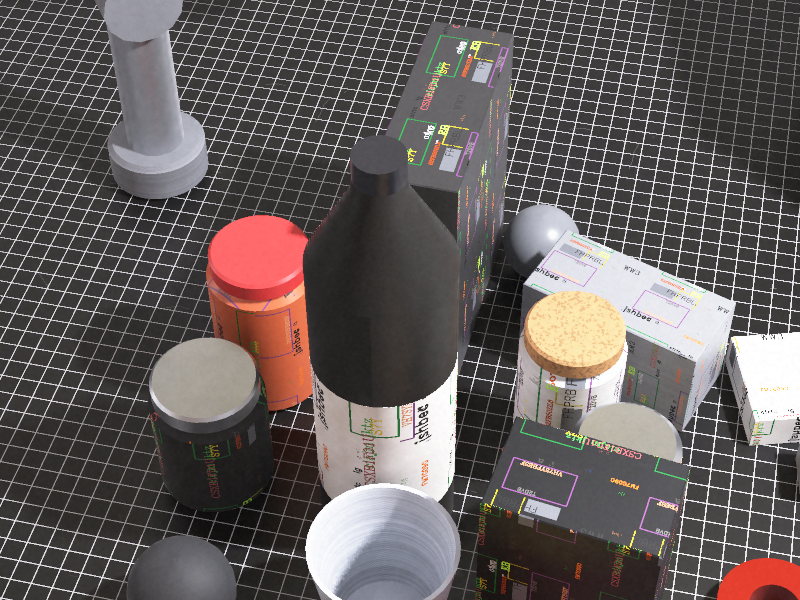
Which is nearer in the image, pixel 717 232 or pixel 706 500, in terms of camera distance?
pixel 706 500

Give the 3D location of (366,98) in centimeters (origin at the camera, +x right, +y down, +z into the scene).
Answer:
(-2.8, -16.9, 132.2)

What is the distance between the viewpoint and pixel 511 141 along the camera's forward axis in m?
1.285

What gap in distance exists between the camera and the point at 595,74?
1.340 meters

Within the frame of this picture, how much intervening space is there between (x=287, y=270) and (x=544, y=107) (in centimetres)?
38.4

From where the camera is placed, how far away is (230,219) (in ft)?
4.025

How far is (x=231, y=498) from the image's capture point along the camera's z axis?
1.028 meters

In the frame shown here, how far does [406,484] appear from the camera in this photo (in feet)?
3.159

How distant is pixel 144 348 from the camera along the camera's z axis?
113.9 centimetres

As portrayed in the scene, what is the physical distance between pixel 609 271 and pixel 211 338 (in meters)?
0.277

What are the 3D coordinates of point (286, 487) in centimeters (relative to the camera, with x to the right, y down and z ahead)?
(-7.6, 12.6, 105.6)

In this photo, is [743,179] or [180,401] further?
[743,179]

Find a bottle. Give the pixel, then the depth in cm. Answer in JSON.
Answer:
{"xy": [383, 332], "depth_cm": 85.5}

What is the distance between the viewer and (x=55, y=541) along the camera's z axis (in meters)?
1.028

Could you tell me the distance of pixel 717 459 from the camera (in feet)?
3.504

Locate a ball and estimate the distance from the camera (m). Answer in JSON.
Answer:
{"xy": [534, 236], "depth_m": 1.140}

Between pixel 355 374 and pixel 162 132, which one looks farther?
pixel 162 132

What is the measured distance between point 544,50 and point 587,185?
17.1 cm

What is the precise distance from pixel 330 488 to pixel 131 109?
368 millimetres
